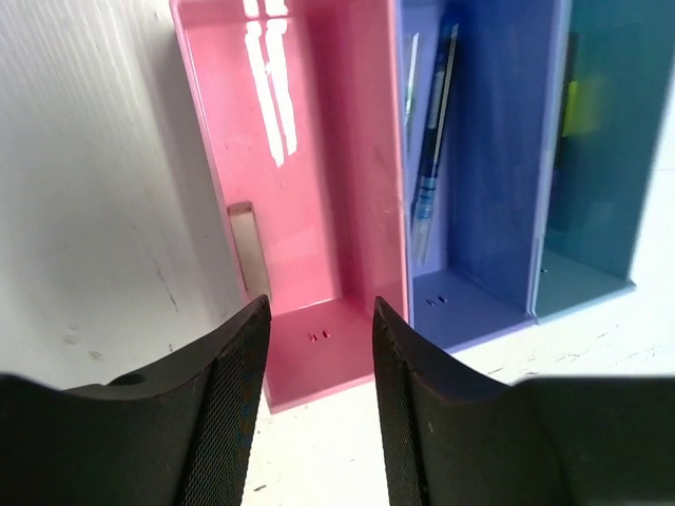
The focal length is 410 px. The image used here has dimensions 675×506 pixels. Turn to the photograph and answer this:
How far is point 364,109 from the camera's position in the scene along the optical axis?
0.594 feet

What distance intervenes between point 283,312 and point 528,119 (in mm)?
170

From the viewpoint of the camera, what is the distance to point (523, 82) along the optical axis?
0.19 metres

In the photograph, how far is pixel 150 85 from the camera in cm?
18.9

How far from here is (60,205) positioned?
19.6cm

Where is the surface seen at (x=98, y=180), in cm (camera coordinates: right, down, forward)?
(-11.5, -3.8, 19.7)

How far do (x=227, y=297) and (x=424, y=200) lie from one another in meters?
0.13

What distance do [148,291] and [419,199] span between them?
0.16 metres

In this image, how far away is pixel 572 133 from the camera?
0.835 ft

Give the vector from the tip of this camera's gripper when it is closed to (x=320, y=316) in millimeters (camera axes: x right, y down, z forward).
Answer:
(-4, 18, 100)

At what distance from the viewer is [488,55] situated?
20.6cm

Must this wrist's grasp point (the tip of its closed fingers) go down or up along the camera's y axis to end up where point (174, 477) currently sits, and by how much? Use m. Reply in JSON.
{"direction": "down", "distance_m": 0.019}

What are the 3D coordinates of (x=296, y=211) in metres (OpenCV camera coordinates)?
(-0.023, -0.027, 0.233)

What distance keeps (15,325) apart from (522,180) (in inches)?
10.54

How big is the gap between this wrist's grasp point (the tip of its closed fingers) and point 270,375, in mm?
76

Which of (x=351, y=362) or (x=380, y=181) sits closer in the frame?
(x=380, y=181)

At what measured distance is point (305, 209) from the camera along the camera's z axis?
0.23 m

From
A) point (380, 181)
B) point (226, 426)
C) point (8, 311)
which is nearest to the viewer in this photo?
point (226, 426)

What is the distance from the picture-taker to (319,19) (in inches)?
7.53

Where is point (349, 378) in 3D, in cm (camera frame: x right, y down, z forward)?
(0.6, 5.8, 19.9)

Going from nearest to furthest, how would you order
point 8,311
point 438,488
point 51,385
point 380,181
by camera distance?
point 438,488 < point 380,181 < point 8,311 < point 51,385

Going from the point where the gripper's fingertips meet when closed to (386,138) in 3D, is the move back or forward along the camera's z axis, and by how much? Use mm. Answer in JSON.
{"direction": "forward", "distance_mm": 20}

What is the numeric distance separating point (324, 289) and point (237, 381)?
0.527 feet

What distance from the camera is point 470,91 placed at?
0.740ft

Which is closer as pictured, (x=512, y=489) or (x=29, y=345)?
(x=512, y=489)

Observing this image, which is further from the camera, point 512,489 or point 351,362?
point 351,362

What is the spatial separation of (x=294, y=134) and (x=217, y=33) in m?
0.06
